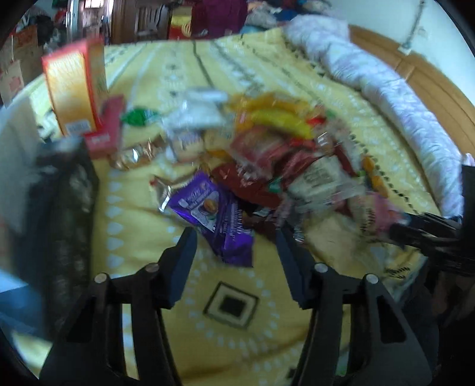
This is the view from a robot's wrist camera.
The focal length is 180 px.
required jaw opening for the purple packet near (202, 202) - 0.044 metres
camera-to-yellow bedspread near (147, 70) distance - 0.404 metres
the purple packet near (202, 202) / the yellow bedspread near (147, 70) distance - 0.480 metres
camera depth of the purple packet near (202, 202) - 0.178 metres
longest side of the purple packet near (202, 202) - 0.092 metres
